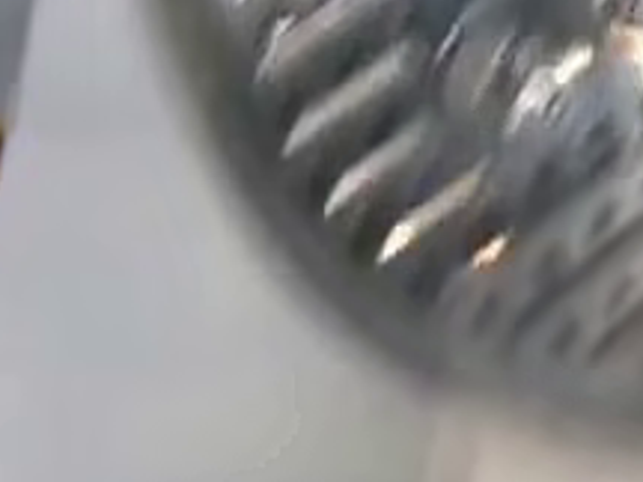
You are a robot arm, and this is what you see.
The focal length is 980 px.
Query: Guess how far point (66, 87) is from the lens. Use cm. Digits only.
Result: 48.8
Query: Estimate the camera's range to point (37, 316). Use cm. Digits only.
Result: 47.1
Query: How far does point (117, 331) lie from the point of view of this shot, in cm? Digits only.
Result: 46.8
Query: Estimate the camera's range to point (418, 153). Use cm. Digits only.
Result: 32.5
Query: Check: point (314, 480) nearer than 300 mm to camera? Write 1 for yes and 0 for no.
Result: 0
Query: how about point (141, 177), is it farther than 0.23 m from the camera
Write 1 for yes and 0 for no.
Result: 1
